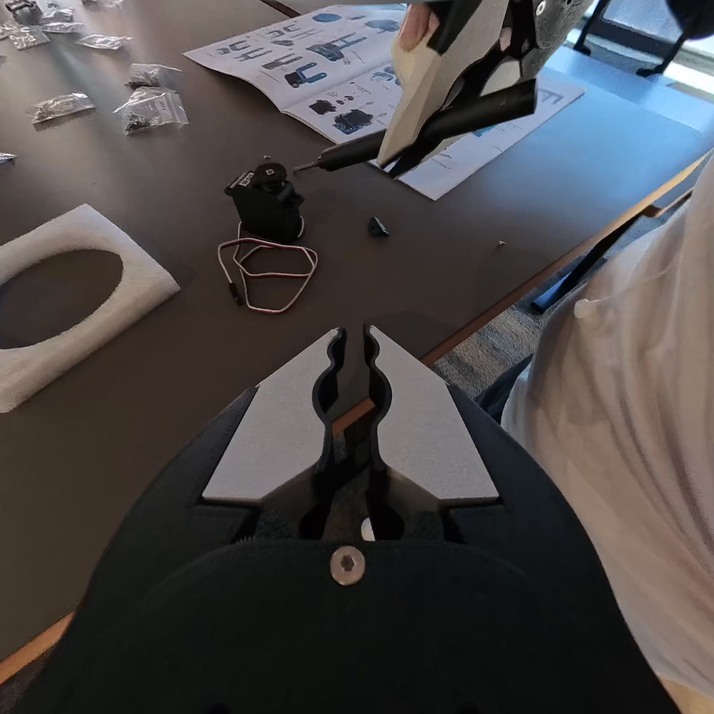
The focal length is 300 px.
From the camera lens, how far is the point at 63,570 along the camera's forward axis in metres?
0.14

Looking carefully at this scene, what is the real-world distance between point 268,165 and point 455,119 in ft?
0.40

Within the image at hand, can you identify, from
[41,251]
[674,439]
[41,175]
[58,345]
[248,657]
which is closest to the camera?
[248,657]

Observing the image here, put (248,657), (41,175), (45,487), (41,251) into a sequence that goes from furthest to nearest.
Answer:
(41,175)
(41,251)
(45,487)
(248,657)

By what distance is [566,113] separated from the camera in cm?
32.7

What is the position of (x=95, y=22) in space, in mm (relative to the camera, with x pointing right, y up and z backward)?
(-381, 487, -436)

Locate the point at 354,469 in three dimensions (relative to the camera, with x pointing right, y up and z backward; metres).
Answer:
(-0.007, -0.392, -1.044)

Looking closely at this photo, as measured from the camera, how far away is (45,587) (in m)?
0.13

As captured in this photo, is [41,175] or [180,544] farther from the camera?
[41,175]

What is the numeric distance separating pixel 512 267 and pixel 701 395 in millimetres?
131

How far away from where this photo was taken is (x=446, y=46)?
166mm

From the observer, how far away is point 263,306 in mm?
202

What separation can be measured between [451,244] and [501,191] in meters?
0.09

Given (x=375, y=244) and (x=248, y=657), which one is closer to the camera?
(x=248, y=657)

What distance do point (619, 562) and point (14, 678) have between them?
4.654 feet

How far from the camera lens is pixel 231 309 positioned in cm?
20.1

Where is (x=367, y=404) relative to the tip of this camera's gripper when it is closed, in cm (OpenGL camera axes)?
(0.7, -4.2, -2.2)

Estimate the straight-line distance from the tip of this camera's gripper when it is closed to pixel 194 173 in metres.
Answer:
0.24

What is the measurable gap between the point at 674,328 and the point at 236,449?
182 millimetres

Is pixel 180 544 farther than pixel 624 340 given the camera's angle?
No

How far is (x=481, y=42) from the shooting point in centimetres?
17.2

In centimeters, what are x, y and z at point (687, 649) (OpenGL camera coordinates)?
(15.8, -14.0, -14.3)

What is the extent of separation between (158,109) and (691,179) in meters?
1.00

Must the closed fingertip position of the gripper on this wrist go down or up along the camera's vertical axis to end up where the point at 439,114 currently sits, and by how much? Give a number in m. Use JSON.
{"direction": "up", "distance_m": 0.143}

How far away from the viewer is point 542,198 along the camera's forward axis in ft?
0.85

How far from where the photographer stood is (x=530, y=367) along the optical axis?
23.4 cm

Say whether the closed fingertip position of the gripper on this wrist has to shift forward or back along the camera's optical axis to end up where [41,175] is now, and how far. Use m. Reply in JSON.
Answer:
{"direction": "forward", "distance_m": 0.115}
